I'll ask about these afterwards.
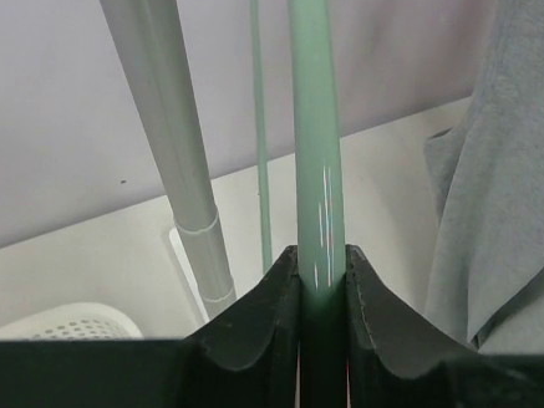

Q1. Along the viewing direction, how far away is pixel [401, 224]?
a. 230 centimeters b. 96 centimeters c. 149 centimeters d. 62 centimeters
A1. d

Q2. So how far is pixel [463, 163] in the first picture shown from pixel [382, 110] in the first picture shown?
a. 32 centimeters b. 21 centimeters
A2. a

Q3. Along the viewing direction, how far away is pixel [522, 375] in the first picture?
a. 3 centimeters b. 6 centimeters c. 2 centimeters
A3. a

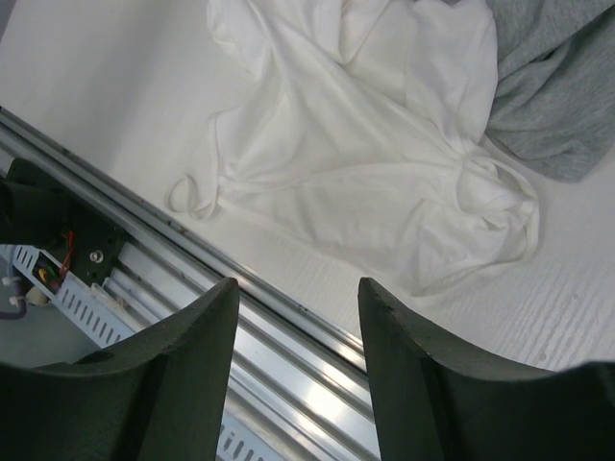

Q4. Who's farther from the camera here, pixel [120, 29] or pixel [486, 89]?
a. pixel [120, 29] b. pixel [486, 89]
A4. a

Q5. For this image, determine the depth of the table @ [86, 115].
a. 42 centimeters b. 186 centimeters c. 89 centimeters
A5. a

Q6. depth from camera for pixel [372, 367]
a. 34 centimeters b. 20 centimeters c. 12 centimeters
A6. c

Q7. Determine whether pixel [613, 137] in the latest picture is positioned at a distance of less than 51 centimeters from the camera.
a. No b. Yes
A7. b

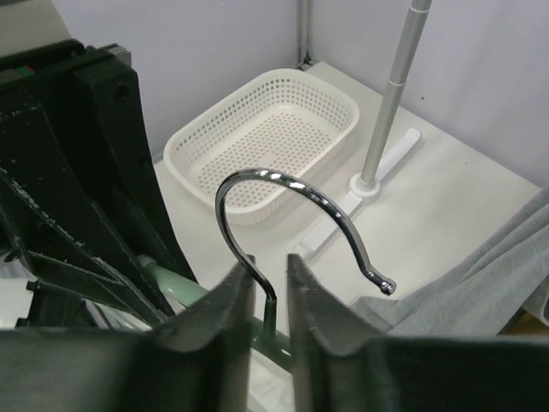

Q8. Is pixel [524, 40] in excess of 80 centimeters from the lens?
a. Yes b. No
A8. b

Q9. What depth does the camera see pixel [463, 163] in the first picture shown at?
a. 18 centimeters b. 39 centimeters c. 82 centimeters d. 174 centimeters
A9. b

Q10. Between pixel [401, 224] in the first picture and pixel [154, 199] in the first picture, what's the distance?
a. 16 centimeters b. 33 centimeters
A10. b

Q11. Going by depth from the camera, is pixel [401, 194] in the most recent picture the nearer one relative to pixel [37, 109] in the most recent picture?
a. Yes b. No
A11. b

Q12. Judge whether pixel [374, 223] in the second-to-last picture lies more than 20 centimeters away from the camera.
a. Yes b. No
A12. a

